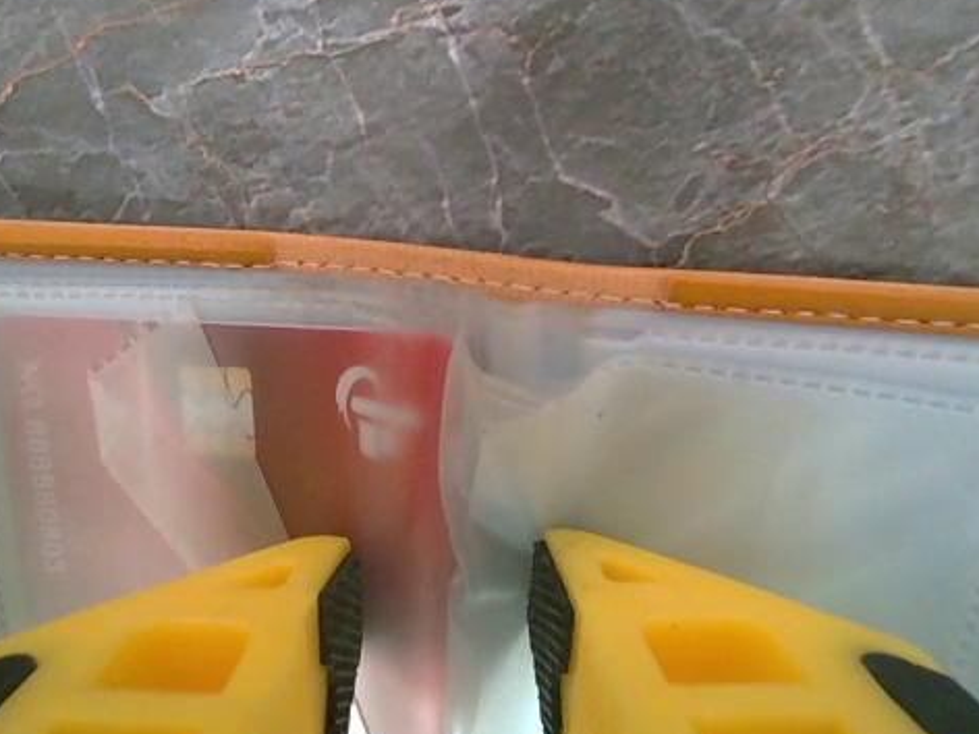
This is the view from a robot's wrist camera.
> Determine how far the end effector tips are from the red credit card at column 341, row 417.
roughly 2 centimeters
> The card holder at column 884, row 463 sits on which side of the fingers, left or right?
right
